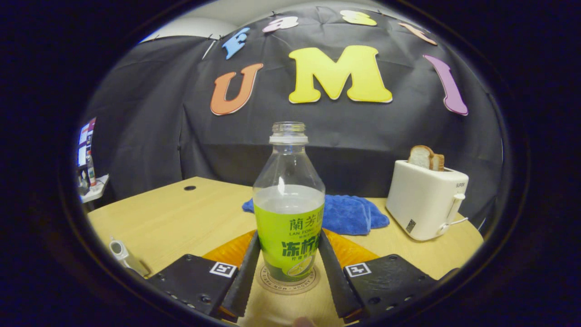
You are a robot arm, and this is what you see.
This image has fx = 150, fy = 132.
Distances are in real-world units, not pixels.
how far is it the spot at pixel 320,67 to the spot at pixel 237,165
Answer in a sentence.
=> I get 56.9 cm.
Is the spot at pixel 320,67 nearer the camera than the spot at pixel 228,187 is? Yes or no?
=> Yes
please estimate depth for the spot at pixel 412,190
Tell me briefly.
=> Somewhere near 23.0 cm.
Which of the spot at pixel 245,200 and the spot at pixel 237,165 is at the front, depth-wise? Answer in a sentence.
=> The spot at pixel 245,200 is closer to the camera.
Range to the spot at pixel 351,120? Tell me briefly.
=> Maybe 40.2 cm.
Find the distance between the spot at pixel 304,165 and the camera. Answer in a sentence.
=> The camera is 10.9 cm from the spot at pixel 304,165.
